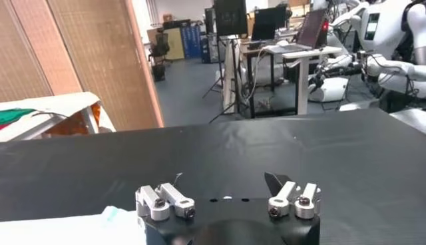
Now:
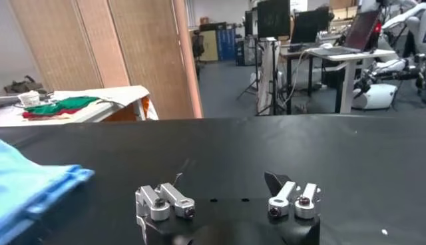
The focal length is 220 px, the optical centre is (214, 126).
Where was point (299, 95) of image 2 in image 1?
[263, 91]
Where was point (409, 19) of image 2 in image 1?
[352, 17]
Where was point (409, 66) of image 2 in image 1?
[353, 62]
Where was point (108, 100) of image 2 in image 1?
[46, 111]
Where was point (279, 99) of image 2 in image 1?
[242, 96]
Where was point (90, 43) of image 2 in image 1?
[32, 45]
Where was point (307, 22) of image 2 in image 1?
[266, 20]
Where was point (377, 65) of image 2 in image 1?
[328, 61]
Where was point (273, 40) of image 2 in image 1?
[233, 38]
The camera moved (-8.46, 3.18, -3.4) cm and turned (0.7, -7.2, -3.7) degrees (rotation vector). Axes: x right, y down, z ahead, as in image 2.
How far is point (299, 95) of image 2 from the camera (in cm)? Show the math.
Same point in image 1: (263, 91)
Lens distortion: small
With the camera's turn undone = (263, 91) rotated by (-0.7, 7.2, 3.7) degrees = (295, 97)
Parallax in x = 295 - 299 = -4 px, too small to triangulate
Depth: about 324.1 cm
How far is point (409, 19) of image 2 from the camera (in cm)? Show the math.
Same point in image 1: (352, 17)
Lens distortion: small
With the camera's turn undone = (352, 17) rotated by (-0.7, 7.2, 3.7) degrees = (401, 21)
Parallax in x = 401 - 409 = -8 px, too small to triangulate
Depth: about 149.8 cm
